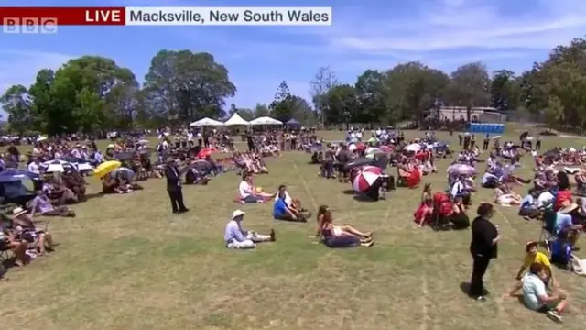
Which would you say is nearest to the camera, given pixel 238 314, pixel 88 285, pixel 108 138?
pixel 238 314

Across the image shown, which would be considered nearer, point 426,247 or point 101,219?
point 426,247

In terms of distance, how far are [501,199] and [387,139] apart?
23690 millimetres

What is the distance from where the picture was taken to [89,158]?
94.6ft

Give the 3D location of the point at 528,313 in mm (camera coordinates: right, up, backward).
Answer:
(3538, -2219, -8367)

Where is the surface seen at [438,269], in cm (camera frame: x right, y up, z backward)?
(276, -199, -1059)

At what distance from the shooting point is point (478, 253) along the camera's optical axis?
342 inches

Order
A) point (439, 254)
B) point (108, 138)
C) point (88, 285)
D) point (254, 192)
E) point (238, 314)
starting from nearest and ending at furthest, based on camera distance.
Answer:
point (238, 314), point (88, 285), point (439, 254), point (254, 192), point (108, 138)

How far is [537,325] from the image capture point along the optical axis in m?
7.88

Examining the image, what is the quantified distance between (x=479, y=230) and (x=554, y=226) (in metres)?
4.12

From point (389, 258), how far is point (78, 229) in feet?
27.2

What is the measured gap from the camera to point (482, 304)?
28.6ft

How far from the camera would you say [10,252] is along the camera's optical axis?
11727 mm

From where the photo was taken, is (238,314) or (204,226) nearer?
(238,314)

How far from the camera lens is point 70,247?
12594 mm

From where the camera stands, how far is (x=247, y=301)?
890cm

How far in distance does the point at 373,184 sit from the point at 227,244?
24.6 ft

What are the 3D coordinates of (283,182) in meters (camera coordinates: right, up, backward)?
(-0.41, -0.76, -23.66)

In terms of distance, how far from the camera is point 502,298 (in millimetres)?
8977

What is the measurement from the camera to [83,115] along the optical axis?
78.2 m

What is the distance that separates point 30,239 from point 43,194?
5.48 meters

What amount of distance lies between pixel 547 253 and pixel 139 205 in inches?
479

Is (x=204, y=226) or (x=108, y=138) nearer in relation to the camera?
(x=204, y=226)
